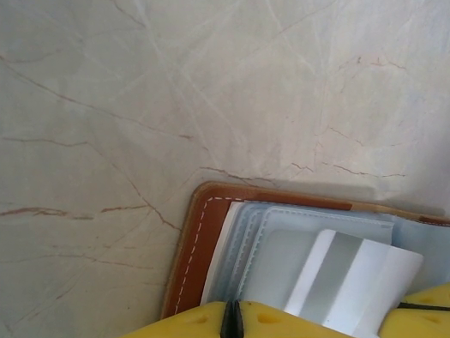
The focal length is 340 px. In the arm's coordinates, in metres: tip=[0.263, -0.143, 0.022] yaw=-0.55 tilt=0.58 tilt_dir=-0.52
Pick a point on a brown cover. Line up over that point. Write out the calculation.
Brown cover: pixel (212, 197)
Spot straight below the gripper: (216, 300)
Error right in the picture ~ -0.003 m
Error up in the picture ~ 0.036 m
Picture right, in the arm's axes = (cos(yaw), sin(yaw)) = (cos(-0.55), sin(-0.55)) = (0.853, -0.523)
Picture up, in the arm's axes = (-sin(yaw), cos(yaw)) = (0.523, 0.853)
Move = error right * picture right + error up * picture up = -0.003 * (0.853, -0.523) + 0.036 * (0.523, 0.853) = (0.016, 0.032) m
New position = tip + move = (0.263, -0.143) + (0.016, 0.032) = (0.279, -0.111) m
Length of the move = sqrt(0.016**2 + 0.032**2) = 0.036 m
Already lined up (within 0.02 m)? 0.036 >= 0.02, so no
